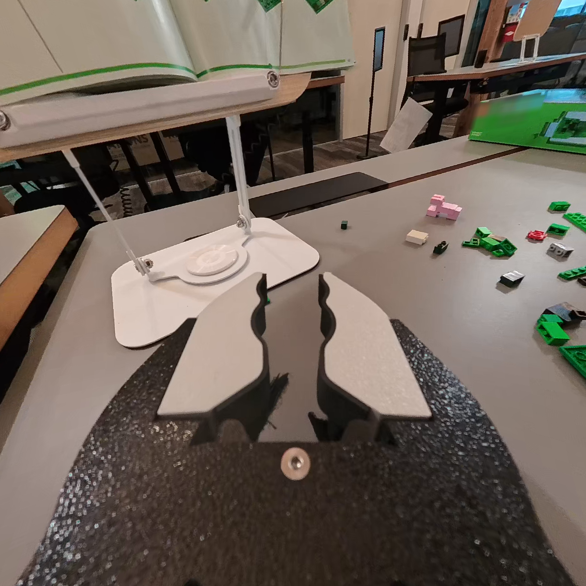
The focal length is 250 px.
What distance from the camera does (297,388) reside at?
17.7 cm

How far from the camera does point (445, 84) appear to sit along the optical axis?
208.5 centimetres

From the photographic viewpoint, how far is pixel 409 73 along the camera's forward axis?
2.606 metres

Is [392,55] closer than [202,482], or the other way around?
[202,482]

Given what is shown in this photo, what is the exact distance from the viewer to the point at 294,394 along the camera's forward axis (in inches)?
6.83

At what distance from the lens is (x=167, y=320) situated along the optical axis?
23.7 cm

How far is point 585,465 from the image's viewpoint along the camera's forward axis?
0.422 ft

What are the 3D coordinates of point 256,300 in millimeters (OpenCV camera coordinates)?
(-15, 3, 104)

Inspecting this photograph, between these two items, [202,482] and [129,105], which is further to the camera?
[129,105]

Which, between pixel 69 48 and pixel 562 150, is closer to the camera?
pixel 69 48

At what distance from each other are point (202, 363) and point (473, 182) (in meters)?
0.523

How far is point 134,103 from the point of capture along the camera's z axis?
164 mm

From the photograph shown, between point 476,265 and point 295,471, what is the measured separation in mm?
288

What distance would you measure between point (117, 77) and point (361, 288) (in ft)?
0.788

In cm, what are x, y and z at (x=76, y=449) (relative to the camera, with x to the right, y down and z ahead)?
(-14.1, 10.2, 16.0)

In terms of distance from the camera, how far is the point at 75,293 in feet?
0.956

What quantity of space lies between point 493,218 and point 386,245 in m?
0.157

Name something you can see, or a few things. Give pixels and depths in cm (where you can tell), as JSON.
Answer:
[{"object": "white brick", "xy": [416, 237], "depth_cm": 29.5}, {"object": "grey table", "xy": [412, 317], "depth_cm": 21.4}, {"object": "green box", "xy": [532, 123]}]
